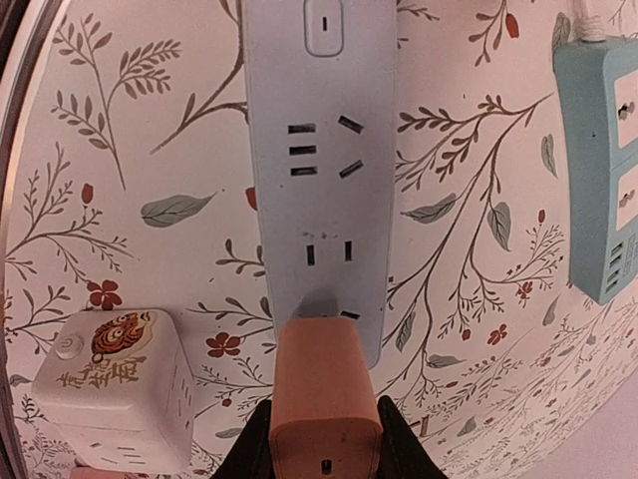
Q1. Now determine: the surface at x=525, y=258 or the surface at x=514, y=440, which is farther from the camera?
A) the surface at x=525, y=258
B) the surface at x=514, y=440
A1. B

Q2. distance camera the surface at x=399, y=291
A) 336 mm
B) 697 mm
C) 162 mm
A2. C

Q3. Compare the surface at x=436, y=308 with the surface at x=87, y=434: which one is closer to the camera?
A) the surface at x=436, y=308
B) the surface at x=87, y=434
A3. B

